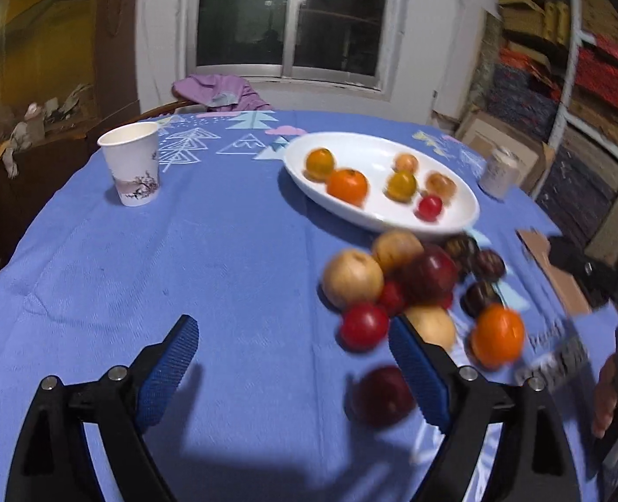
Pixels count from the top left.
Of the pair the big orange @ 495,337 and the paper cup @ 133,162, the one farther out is the paper cup.
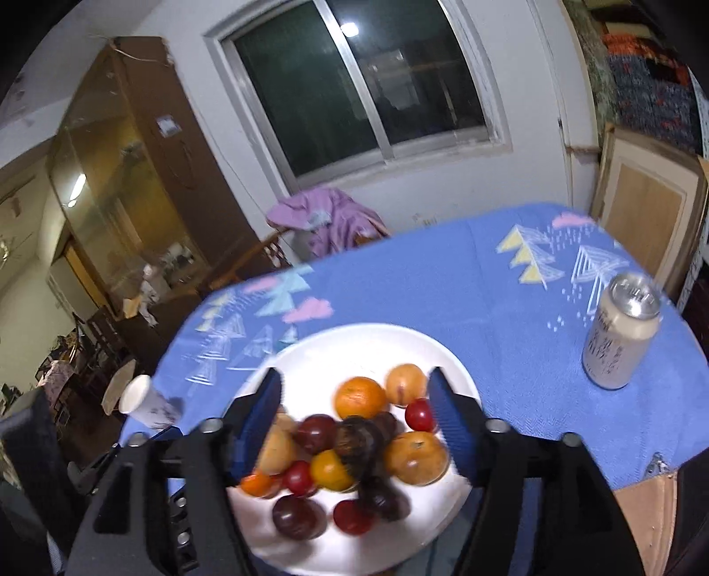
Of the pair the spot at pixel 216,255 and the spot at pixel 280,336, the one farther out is the spot at pixel 216,255.
